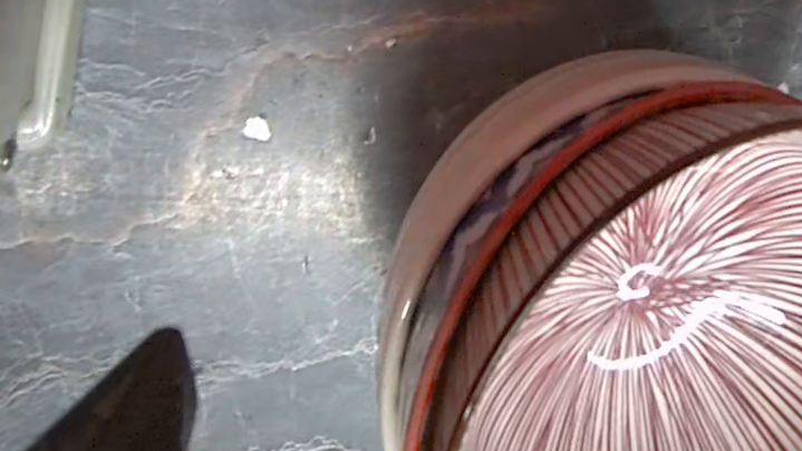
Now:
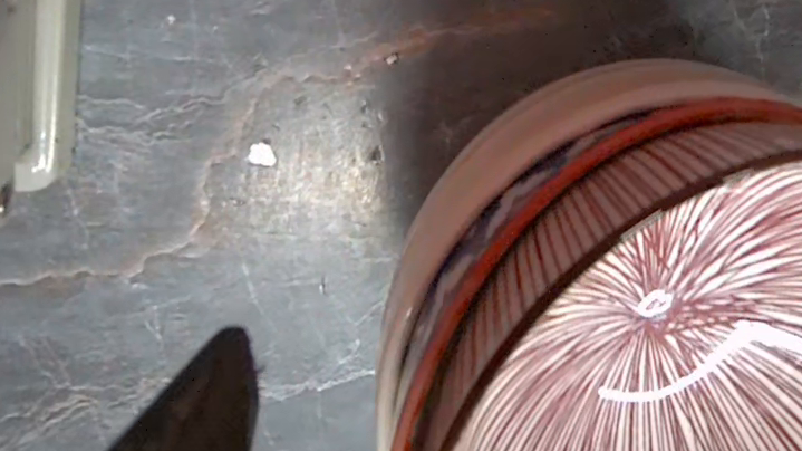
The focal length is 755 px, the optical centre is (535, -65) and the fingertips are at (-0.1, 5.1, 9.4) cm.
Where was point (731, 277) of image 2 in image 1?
[709, 258]
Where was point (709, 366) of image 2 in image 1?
[682, 339]
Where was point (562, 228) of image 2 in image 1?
[588, 184]
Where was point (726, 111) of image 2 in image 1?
[725, 92]
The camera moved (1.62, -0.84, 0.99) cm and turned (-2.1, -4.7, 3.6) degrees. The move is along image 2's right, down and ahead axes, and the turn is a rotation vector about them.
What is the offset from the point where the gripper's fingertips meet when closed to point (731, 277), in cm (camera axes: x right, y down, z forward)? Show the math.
Match in image 1: (709, 258)
Lens distortion: small
With the camera's turn undone = (709, 258) rotated by (2.1, 4.7, -3.6) degrees = (792, 219)
Parallax in x = 792 - 731 = 61 px
Pixels from centre = 792 - 535 = 257 px
Depth = (focal length * move right - pixels from centre * move ahead) / parallax = (755 * 1.62 - 257 * 0.99) / 61 = (1223.1 - 254.43) / 61 = 968.67 / 61 = 15.9 cm
Right of the camera: about 4.1 cm
Down from the camera: about 6.7 cm
From the fingertips = (right, down, depth) - fingertips = (4.1, 6.7, 15.9) - (-0.1, 5.1, 9.4) = (4.2, 1.6, 6.5) cm
Would closing now pinch that exact spot? no
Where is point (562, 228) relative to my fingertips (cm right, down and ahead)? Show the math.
Match in image 1: (588, 184)
Lens distortion: small
With the camera's turn undone = (588, 184) rotated by (2.1, 4.7, -3.6) degrees = (664, 150)
Parallax in x = 664 - 562 = 102 px
Pixels from centre = 664 - 535 = 129 px
Depth = (focal length * move right - pixels from centre * move ahead) / parallax = (755 * 1.62 - 129 * 0.99) / 102 = (1223.1 - 127.71) / 102 = 1095.39 / 102 = 10.7 cm
Right of the camera: about 0.4 cm
Down from the camera: about 3.9 cm
From the fingertips = (right, down, depth) - fingertips = (0.4, 3.9, 10.7) - (-0.1, 5.1, 9.4) = (0.5, -1.2, 1.3) cm
Would closing now pinch that exact spot? no
